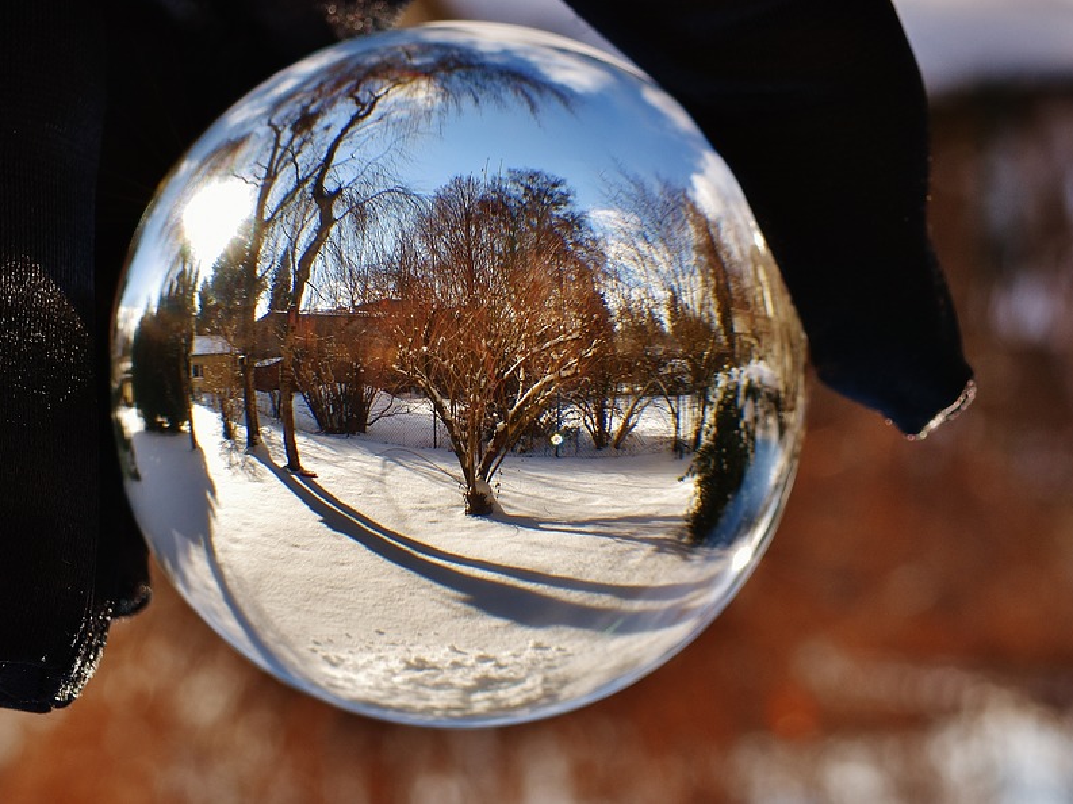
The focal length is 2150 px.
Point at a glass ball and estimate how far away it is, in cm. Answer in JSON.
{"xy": [455, 378], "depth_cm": 23.6}
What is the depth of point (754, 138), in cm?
30.3
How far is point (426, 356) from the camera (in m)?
0.236
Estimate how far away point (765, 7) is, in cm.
28.8
